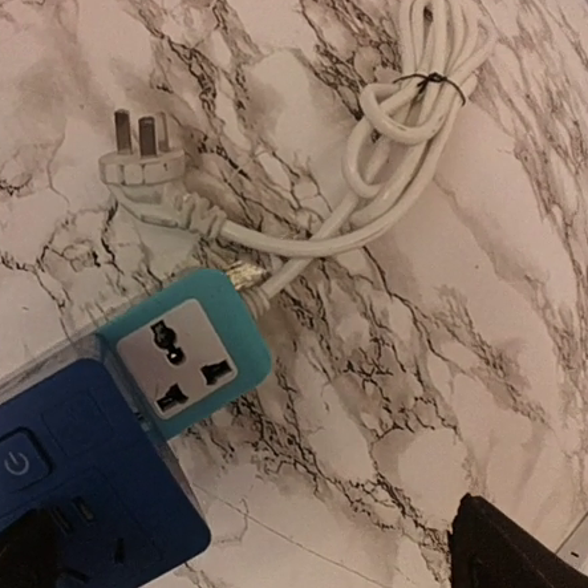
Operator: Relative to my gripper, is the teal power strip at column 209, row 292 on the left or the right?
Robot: Left, no doubt.
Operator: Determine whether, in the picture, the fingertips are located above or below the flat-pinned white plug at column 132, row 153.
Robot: The fingertips appear below the flat-pinned white plug at column 132, row 153 in the picture.
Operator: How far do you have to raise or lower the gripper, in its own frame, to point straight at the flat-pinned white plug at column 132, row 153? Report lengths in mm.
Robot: The gripper should go 68 mm up.
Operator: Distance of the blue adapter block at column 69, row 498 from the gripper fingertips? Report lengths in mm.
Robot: About 43 mm straight-line.
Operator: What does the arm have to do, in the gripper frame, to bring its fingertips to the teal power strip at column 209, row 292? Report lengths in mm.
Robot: Shift 14 mm left, 20 mm up and 90 mm forward.
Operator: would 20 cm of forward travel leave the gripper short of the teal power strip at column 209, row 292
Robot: No.
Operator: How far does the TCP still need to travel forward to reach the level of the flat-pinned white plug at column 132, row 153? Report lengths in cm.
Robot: Close to 12 cm.
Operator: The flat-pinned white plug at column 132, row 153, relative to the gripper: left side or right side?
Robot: left
